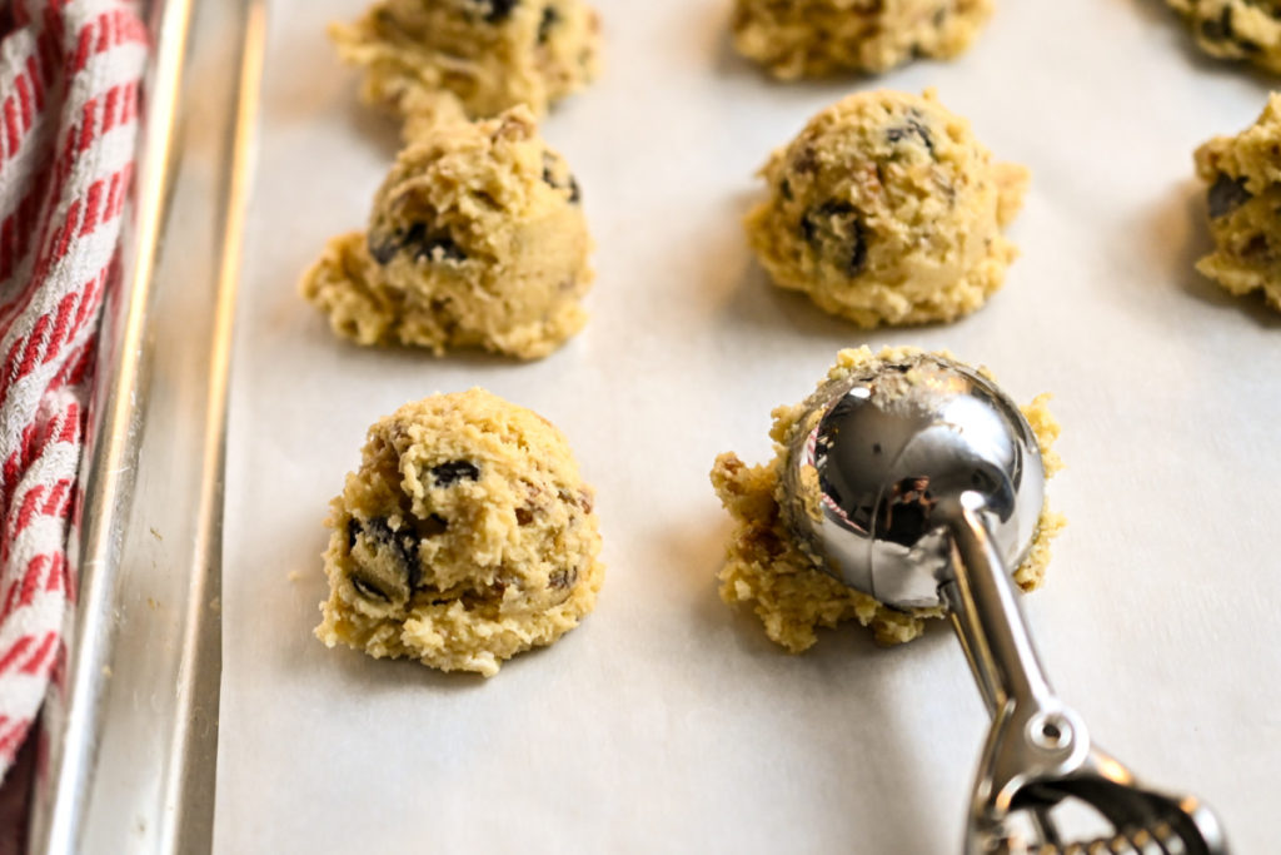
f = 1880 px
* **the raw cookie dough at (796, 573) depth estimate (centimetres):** 29.3
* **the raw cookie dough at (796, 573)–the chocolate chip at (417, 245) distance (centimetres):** 8.9
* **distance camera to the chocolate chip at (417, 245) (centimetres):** 32.6
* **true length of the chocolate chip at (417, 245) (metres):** 0.017
